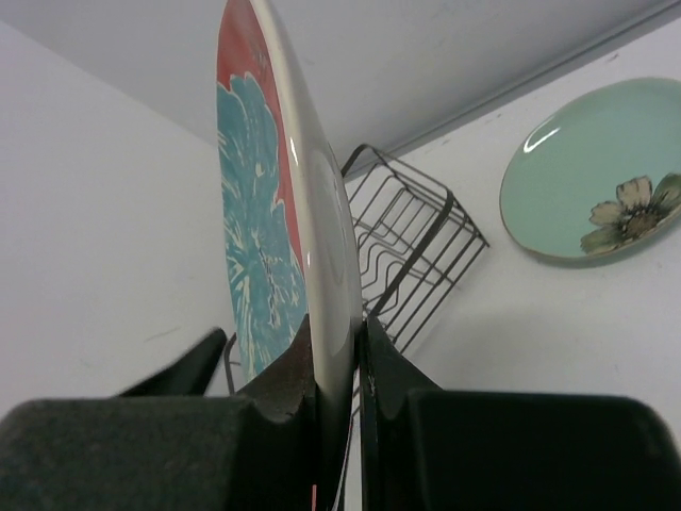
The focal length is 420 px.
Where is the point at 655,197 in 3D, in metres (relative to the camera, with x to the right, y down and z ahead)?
(0.270, -0.053, 0.359)

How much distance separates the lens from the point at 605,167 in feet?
1.350

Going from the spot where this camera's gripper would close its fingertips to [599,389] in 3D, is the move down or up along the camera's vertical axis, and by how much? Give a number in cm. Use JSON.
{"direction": "down", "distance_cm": 8.4}

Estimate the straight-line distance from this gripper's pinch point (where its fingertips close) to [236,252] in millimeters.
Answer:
143

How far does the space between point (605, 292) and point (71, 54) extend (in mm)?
968

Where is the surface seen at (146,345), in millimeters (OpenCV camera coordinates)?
(-381, 167, 794)

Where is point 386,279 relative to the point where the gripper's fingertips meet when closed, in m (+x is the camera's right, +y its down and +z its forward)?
(0.061, 0.007, 0.451)

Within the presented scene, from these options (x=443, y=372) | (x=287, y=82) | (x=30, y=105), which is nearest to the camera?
(x=287, y=82)

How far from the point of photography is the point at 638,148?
1.281 feet

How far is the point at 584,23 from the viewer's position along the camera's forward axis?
0.524 meters

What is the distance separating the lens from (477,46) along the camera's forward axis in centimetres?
58.6

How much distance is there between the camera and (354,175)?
0.841 m

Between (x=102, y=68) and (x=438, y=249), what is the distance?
2.447 feet

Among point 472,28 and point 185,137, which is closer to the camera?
point 472,28

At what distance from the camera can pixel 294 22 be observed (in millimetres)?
624

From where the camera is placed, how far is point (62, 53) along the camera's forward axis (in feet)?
2.620

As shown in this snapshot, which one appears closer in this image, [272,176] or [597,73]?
[272,176]

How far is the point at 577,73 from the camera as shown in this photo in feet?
1.618

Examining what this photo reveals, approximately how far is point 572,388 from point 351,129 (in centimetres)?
59.4

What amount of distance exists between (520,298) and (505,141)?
224mm

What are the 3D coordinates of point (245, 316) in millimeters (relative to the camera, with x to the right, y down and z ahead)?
(-66, 38, 274)

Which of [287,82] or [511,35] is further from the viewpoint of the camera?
[511,35]

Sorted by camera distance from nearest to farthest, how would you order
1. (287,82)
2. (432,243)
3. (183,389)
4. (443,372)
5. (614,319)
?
(287,82) < (183,389) < (614,319) < (443,372) < (432,243)

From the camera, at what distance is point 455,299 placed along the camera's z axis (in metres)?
0.492

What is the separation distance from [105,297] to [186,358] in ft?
2.251

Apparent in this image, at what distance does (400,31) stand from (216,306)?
0.630 meters

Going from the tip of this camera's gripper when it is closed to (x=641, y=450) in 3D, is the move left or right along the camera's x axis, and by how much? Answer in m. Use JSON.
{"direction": "right", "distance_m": 0.024}
